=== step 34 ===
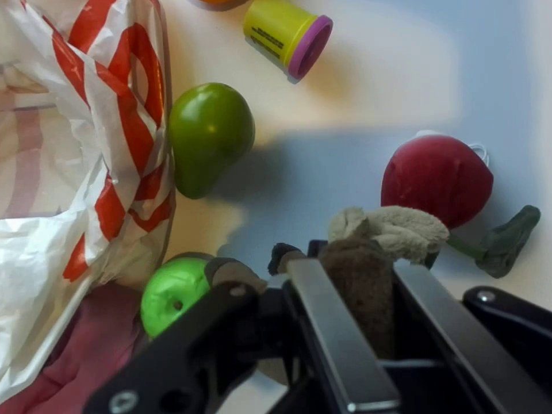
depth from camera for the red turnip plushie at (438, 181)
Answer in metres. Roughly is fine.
~0.29 m

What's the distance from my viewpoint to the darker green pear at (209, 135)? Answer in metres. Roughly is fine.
~0.31 m

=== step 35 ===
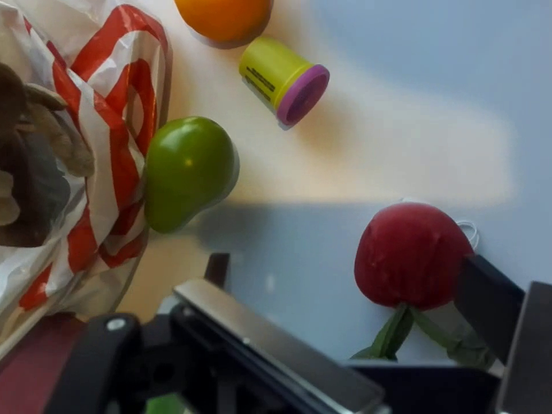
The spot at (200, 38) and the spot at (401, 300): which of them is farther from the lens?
the spot at (200, 38)

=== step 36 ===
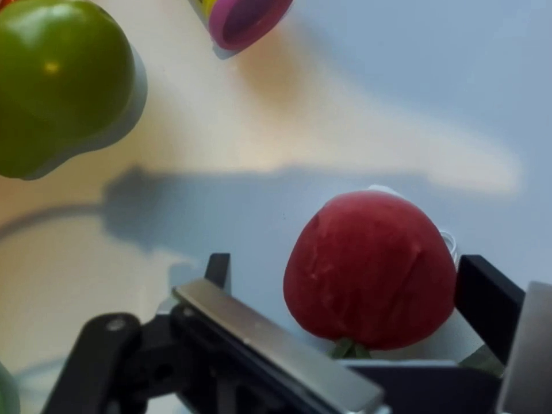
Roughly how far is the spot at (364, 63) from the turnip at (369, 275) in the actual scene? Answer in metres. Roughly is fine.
~0.13 m

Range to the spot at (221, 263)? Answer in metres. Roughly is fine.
~0.14 m

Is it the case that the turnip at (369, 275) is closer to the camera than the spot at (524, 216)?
yes

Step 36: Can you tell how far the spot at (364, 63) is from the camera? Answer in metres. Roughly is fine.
~0.24 m

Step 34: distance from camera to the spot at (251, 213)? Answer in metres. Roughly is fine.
~0.37 m

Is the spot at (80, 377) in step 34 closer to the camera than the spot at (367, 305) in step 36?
no

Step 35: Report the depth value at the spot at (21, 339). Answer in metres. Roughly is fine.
~0.29 m

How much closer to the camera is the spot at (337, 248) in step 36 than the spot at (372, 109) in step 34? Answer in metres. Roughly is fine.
0.18 m

